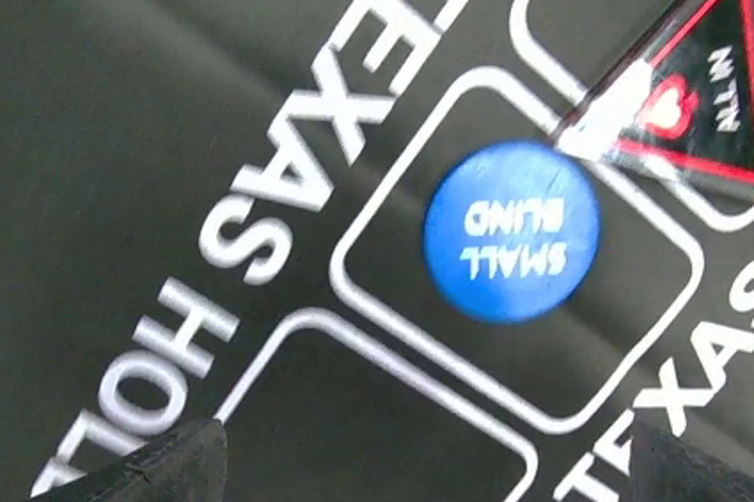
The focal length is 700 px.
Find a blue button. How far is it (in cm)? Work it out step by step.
Pixel: (513, 215)
Edges: (511, 142), (511, 321)
Span in pixels = 321 - 142 = 179 px
True span: about 4.9 cm
Distance from the camera = focal length * true span / span in pixels = 700 * 4.9 / 179 = 19.2 cm
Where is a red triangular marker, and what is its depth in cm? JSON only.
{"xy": [683, 110], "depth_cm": 18.2}
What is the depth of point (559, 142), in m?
0.18
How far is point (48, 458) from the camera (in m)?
0.20
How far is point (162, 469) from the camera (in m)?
0.12
